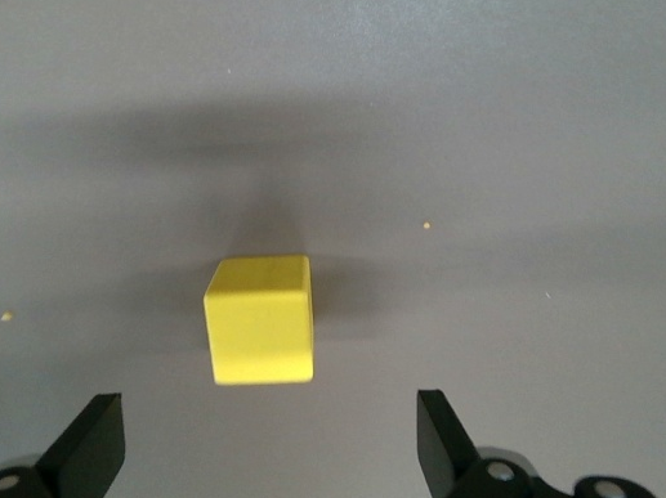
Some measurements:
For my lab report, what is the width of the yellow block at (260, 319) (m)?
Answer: 0.050
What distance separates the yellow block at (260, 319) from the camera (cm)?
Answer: 23.7
